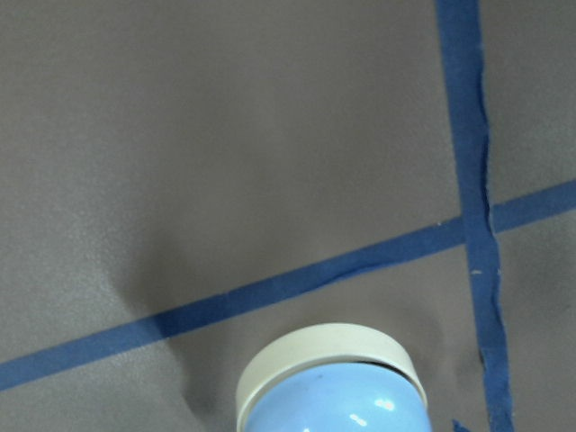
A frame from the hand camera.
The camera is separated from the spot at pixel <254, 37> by 9.9cm.
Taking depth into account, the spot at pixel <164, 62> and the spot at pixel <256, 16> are 2.4cm apart.
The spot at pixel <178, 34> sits 9.8cm from the camera.
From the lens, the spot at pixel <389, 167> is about 11.8cm away.
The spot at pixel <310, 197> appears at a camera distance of 11.9cm.
